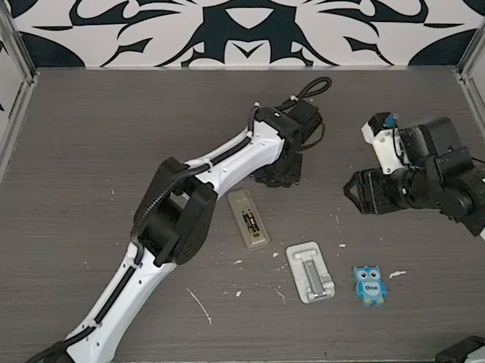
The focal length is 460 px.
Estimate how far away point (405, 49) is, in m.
1.229
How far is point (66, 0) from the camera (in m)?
1.110
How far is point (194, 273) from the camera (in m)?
0.881
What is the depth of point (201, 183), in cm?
61.9
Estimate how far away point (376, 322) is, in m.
0.834
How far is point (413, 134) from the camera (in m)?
0.597
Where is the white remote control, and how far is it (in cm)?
(254, 232), 91.9 cm
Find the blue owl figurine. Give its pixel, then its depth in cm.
(370, 287), 84.9 cm
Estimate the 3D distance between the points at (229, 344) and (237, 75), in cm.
67.6
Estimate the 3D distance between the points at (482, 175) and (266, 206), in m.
0.497
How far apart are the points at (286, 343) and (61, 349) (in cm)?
37.7
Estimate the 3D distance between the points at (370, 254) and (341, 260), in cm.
5.7
